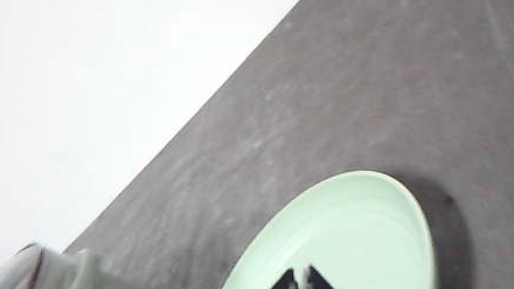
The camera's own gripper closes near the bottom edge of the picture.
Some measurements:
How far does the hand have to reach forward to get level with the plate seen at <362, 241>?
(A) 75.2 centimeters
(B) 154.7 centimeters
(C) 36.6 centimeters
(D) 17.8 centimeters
D

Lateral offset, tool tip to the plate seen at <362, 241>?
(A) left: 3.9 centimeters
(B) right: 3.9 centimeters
B

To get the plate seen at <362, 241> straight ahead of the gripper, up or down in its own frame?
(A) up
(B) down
B

